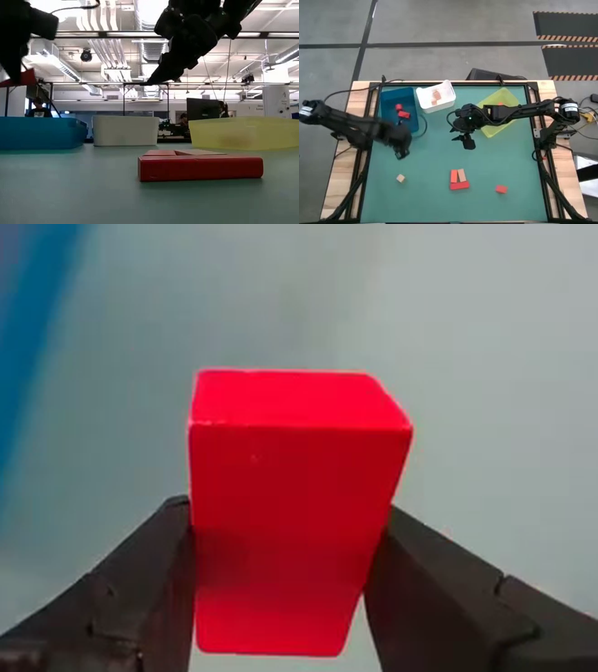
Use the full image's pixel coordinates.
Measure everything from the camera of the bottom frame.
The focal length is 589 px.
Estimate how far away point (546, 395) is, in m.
0.22
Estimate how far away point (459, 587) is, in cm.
7.1
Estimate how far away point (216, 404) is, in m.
0.09
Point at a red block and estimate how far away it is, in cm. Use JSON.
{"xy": [296, 460], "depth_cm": 8.2}
